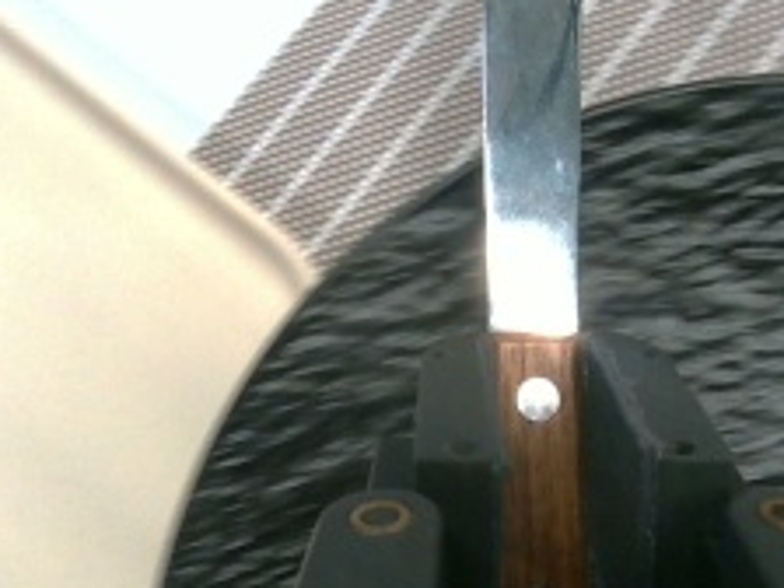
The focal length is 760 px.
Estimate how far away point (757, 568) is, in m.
0.064
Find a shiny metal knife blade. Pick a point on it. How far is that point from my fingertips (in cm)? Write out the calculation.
Where the fingertips would meet: pixel (528, 397), depth ~ 11.2 cm
Shiny metal knife blade: pixel (547, 71), depth ~ 10.1 cm
Ahead = object depth - fingertip depth = 10.1 - 11.2 = -1.1 cm
Right of the fingertips ~ 0.2 cm
Down from the fingertips ~ -4.4 cm
Total distance = sqrt(ahead**2 + right**2 + down**2) = sqrt((-1.1)**2 + 0.2**2 + (-4.4)**2) = 4.5 cm
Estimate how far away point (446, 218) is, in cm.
13.3
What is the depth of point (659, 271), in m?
0.133
